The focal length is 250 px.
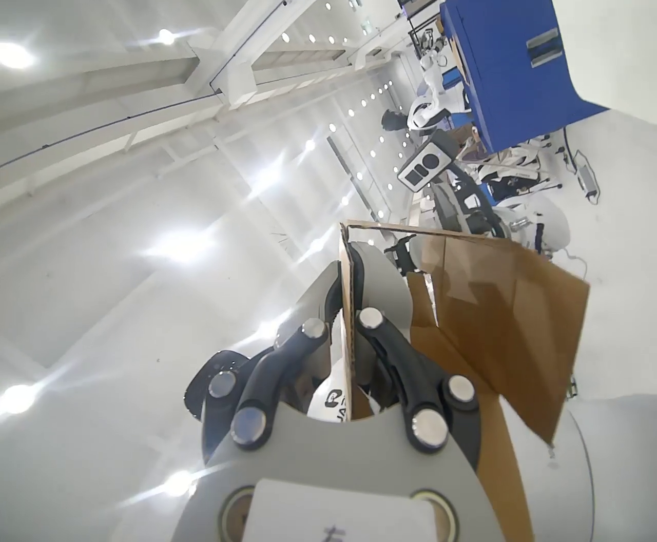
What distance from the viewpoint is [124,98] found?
138.10 inches

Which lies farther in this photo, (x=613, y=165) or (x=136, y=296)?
(x=136, y=296)

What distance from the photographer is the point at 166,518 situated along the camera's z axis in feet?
9.917

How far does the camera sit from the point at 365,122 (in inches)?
265.05

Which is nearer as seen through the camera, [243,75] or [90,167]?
[90,167]

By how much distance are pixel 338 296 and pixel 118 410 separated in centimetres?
479.5

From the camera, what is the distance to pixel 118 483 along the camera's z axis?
297.8 cm

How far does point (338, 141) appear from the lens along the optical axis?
20.026 feet

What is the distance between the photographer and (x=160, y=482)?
10.760 ft

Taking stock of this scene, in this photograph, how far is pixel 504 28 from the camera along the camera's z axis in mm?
822

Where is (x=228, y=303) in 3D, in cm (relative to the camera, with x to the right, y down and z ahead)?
(-186.0, 71.6, 417.6)

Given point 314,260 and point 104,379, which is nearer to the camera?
point 104,379

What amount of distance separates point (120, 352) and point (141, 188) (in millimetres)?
2521

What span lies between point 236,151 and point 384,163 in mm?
3942

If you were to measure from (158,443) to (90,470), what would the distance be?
2.827 ft

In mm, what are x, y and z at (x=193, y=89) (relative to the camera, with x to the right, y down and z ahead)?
(-2675, -3185, 4307)

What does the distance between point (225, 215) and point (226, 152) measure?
125.0cm

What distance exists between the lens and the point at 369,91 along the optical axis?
22.974ft

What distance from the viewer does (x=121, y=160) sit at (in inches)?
142.67

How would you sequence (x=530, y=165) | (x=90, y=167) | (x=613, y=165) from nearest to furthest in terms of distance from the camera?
(x=613, y=165)
(x=530, y=165)
(x=90, y=167)

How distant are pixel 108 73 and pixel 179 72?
3.995 ft

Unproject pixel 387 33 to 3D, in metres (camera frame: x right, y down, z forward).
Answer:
(1.234, -5.695, 5.912)

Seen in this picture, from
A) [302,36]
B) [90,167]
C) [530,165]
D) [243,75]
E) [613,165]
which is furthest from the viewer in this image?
[302,36]
